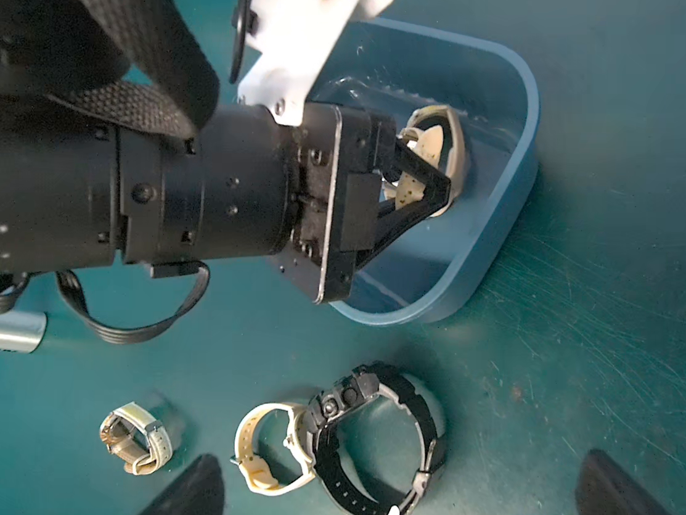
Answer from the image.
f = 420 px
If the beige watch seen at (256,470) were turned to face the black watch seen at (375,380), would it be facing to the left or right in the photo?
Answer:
right
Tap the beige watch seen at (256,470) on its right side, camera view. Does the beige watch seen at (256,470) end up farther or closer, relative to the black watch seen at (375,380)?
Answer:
farther
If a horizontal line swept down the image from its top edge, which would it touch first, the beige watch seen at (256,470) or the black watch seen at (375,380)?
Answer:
the black watch
